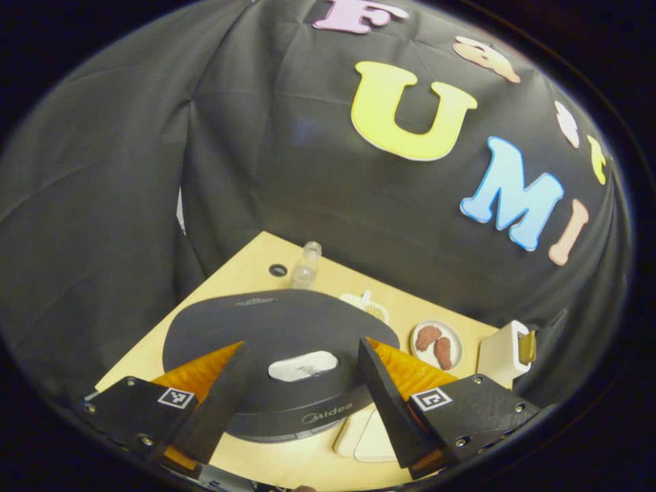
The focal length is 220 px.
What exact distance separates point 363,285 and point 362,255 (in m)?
0.120

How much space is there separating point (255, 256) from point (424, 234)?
563mm

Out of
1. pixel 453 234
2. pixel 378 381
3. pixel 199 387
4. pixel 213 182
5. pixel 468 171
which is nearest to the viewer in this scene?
pixel 199 387

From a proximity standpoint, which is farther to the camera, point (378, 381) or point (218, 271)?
point (218, 271)

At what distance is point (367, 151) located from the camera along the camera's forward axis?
57.2 cm

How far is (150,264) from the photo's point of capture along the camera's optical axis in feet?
2.200

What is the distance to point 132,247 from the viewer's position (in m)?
0.565

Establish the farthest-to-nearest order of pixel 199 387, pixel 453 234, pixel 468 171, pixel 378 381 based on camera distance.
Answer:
pixel 453 234 > pixel 468 171 > pixel 378 381 > pixel 199 387

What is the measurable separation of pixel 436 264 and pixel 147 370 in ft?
2.994

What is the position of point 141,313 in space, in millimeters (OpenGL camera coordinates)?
(-845, -348, -682)

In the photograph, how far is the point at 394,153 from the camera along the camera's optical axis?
554mm

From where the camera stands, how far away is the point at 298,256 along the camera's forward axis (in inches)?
30.02

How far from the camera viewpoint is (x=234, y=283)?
0.582 metres

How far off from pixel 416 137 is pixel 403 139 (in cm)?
4.1

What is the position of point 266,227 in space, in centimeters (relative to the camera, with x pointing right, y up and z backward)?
(-22.9, 8.2, -79.4)

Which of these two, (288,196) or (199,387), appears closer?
(199,387)

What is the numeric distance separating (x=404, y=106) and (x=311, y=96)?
0.273m

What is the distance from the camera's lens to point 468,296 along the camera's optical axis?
28.41 inches

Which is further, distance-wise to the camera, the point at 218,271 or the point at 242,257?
the point at 242,257

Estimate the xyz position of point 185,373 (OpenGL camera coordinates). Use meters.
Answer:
(-0.075, -0.078, -0.079)

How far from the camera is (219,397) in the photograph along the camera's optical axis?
67 mm

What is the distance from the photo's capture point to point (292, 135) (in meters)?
0.594

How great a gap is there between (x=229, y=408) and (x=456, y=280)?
2.702 ft
